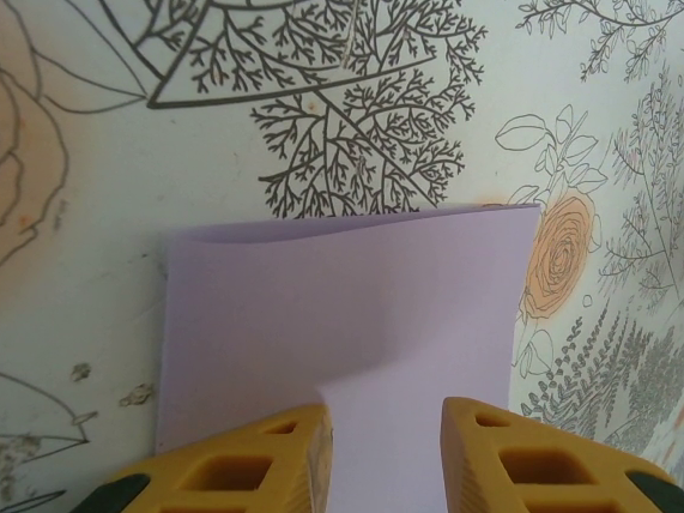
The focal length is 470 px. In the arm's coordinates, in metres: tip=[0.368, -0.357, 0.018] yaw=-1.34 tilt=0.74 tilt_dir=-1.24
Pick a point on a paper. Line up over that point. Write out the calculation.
Paper: pixel (377, 318)
Going straight down, the gripper lands at: (362, 405)
Gap right in the image ≈ 0.005 m
Gap up in the image ≈ 0.019 m
Image right, in the arm's axes = (cos(yaw), sin(yaw)) = (cos(-1.34), sin(-1.34)) = (0.229, -0.973)
Image up, in the arm's axes = (-sin(yaw), cos(yaw)) = (0.973, 0.229)
Move = gap right · image right + gap up · image up = 0.005 · (0.229, -0.973) + 0.019 · (0.973, 0.229) = (0.020, -0.001) m
Target = tip + move = (0.368, -0.357) + (0.020, -0.001) = (0.388, -0.358) m
Length of the move = √(0.020² + (-0.001)²) = 0.02002 m
Lined up to begin with (within 0.02 m)? 0.02002 ≥ 0.02, so no
